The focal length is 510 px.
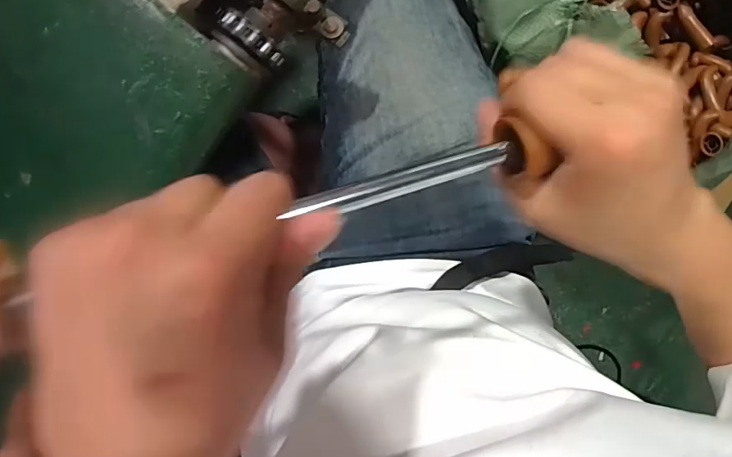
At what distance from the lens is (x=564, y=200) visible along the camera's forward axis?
0.199m

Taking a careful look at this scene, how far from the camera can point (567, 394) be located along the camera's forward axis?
0.293 m

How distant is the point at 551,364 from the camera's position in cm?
31.1

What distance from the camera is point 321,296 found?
431 millimetres

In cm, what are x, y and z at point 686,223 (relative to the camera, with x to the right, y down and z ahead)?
(15.7, 0.0, 21.3)

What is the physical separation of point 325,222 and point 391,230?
0.282 m

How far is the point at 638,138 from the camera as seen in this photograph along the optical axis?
166mm

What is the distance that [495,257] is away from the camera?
455 millimetres

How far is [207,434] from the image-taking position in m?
0.135

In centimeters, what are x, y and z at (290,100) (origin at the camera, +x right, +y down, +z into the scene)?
(-18.1, -29.0, 113.2)

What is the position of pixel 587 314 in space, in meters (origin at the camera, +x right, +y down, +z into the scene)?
(0.603, 0.247, 1.283)

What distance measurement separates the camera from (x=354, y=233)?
18.47 inches

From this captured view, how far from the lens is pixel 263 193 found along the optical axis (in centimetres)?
17.0
